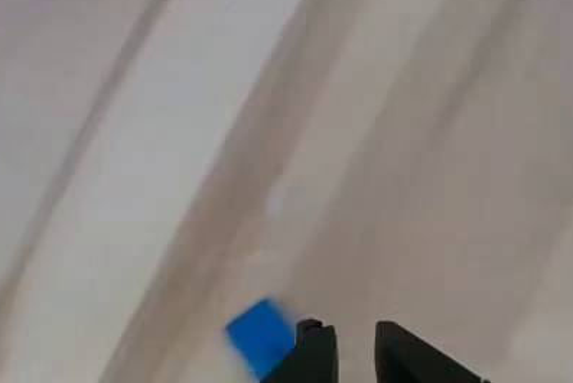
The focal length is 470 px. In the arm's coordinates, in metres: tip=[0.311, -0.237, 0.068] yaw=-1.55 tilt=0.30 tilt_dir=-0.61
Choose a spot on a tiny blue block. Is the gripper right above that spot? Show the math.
Tiny blue block: at (260, 337)
Going straight down, the gripper lands at: (300, 282)
Gap right in the picture ≈ -0.016 m
Gap up in the picture ≈ -0.019 m
Picture right, in the arm's axes = (cos(yaw), sin(yaw)) = (cos(-1.55), sin(-1.55)) = (0.021, -1.000)
Picture up, in the arm's axes = (-sin(yaw), cos(yaw)) = (1.000, 0.021)
Move = gap right · picture right + gap up · picture up = -0.016 · (0.021, -1.000) + (-0.019) · (1.000, 0.021) = (-0.019, 0.016) m
Target = tip + move = (0.311, -0.237) + (-0.019, 0.016) = (0.292, -0.221) m
Distance to move = √((-0.019)² + 0.016²) = 0.025 m
Lined up (within 0.02 m)? 0.025 ≥ 0.02, so no
